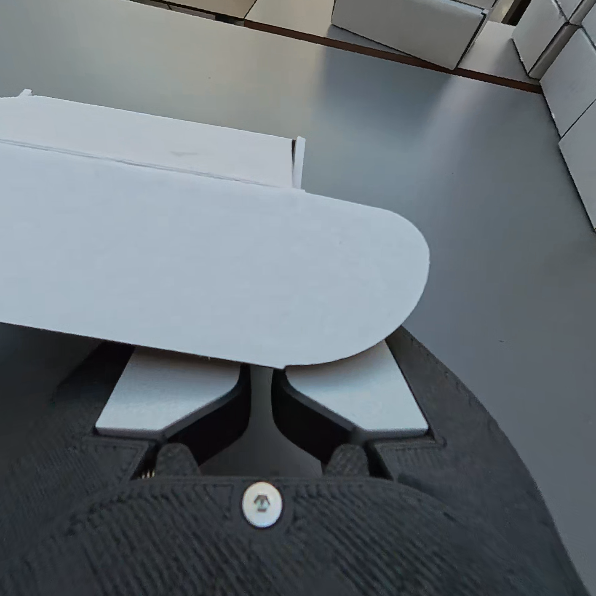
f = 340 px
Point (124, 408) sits 0.07 m from the camera.
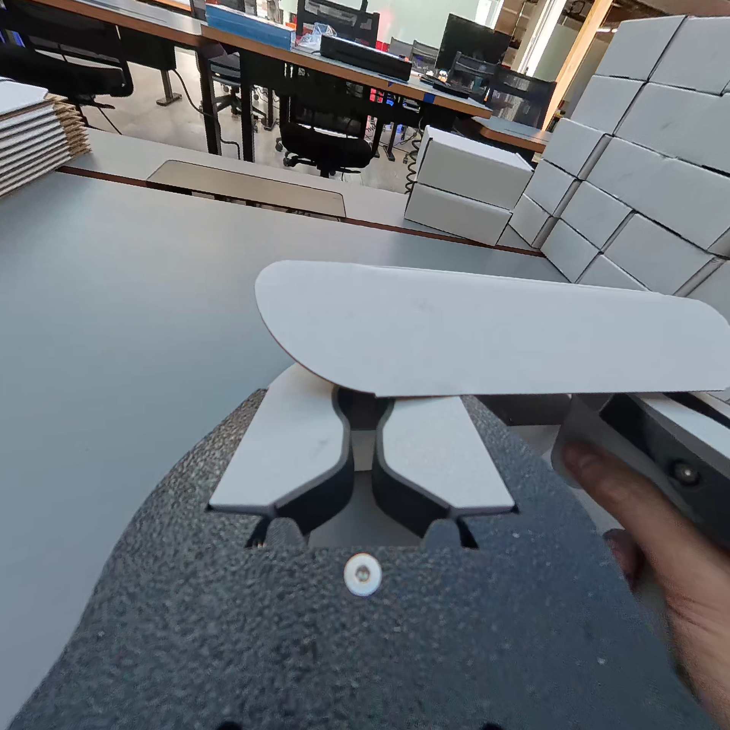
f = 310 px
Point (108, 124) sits 2.43 m from the camera.
